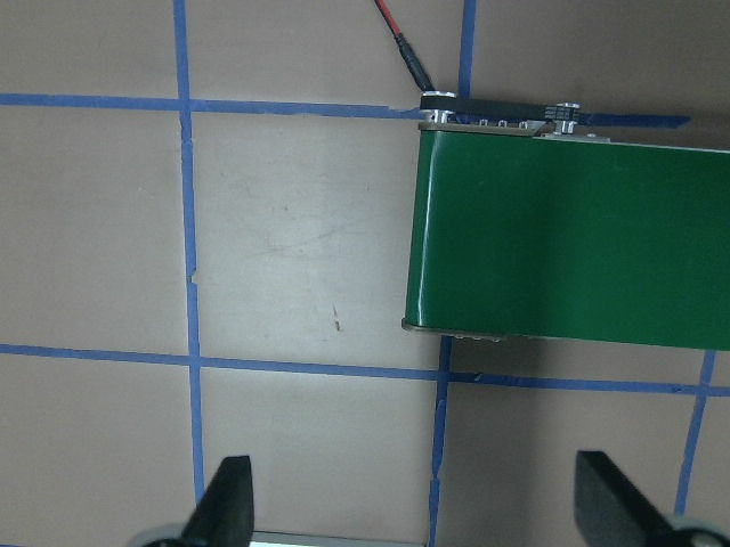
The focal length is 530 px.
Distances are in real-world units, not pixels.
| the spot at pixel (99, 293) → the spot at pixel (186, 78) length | 8.6 inches |
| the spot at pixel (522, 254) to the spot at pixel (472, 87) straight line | 5.9 inches |
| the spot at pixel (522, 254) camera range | 15.7 inches |
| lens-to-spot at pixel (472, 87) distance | 17.3 inches |
